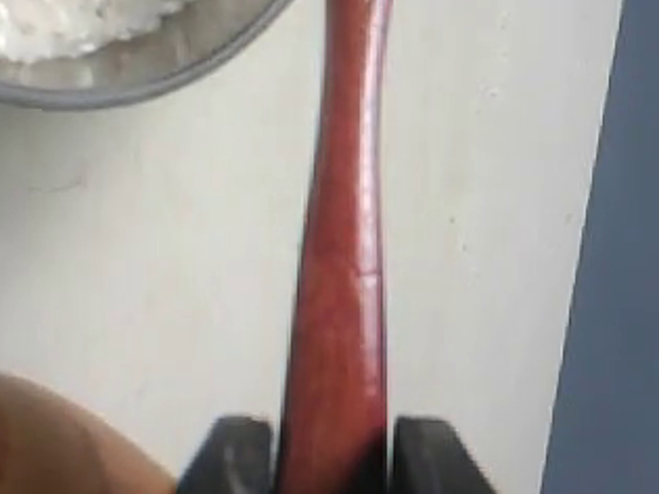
the depth at the dark reddish wooden spoon at [344, 178]?
A: 6.9 cm B: 2.7 cm C: 10.9 cm D: 4.3 cm
C

the depth at the point at [55, 409]?
A: 9.1 cm B: 19.8 cm
B

the depth at the point at [40, 183]?
A: 23.5 cm B: 12.0 cm C: 6.1 cm D: 46.2 cm
A

the depth at the silver bowl at [155, 74]?
A: 16.6 cm B: 11.8 cm C: 23.4 cm
A

the depth at the point at [540, 315]?
A: 90.0 cm B: 55.6 cm C: 34.4 cm D: 21.2 cm
B

the depth at the point at [170, 199]?
A: 13.0 cm B: 27.5 cm
B

